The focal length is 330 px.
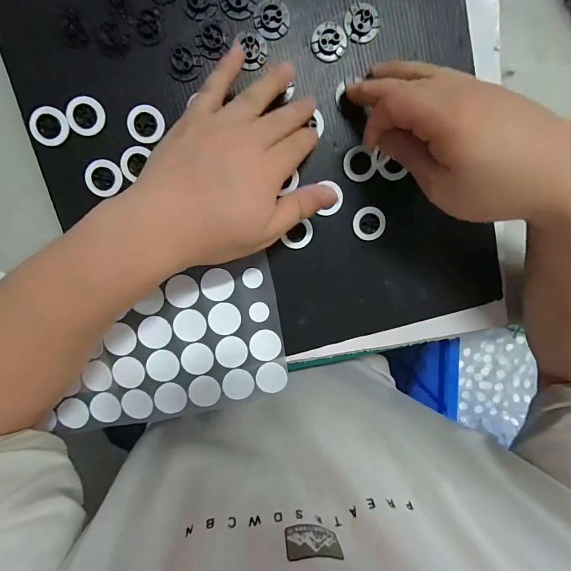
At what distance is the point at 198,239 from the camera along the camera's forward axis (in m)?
0.20

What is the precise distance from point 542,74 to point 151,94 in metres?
0.33

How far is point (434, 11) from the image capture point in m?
0.27

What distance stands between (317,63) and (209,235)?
6.98 inches

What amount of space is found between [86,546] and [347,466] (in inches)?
7.17

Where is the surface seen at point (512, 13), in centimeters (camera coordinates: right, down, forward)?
(19.2, -23.1, 27.9)

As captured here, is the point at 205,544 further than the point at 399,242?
No

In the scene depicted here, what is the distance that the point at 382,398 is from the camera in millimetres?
368

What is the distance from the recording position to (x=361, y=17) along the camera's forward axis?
255mm

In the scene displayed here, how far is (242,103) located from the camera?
8.69 inches

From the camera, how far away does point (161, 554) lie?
20.1 centimetres

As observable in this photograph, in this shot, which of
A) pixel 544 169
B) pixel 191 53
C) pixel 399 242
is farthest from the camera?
pixel 399 242

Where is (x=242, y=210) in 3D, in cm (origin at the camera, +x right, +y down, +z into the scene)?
(-2.8, -4.8, 20.4)

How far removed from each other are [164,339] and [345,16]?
0.999 feet

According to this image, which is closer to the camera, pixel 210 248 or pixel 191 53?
pixel 210 248

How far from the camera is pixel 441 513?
0.715ft

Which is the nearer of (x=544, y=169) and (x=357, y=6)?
(x=544, y=169)

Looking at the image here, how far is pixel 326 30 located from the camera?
0.26m

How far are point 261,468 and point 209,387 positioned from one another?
0.261ft

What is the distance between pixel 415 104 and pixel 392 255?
13.1cm

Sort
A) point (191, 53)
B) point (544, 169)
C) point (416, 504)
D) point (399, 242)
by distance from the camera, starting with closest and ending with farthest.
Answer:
point (544, 169) → point (416, 504) → point (191, 53) → point (399, 242)

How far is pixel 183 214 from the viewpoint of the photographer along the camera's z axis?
0.619ft

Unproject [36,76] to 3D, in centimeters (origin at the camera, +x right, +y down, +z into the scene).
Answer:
(-19.1, -16.0, 24.0)
